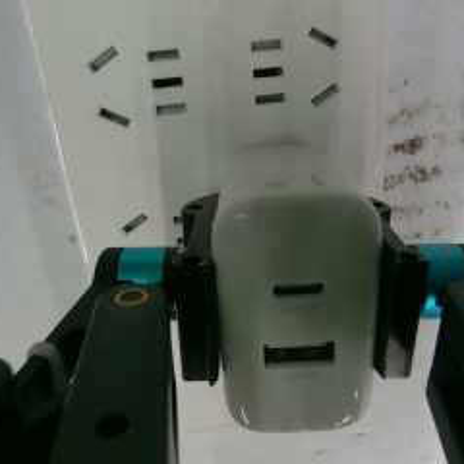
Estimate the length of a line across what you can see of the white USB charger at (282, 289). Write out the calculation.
Physical size ≈ 3.2 cm
Opposite edges: (217, 289), (379, 289)
Size in pixels = 379 − 217 = 162 px
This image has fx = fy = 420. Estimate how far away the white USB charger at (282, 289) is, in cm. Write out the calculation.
Depth = focal length × physical size ÷ size in pixels = 420 × 3.2 ÷ 162 = 8.3 cm
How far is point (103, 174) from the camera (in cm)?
11.0
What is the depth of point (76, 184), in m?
0.110
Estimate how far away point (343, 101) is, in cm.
10.9
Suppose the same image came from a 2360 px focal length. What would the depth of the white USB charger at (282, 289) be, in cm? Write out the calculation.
Depth = focal length × physical size ÷ size in pixels = 2360 × 3.2 ÷ 162 = 46.6 cm
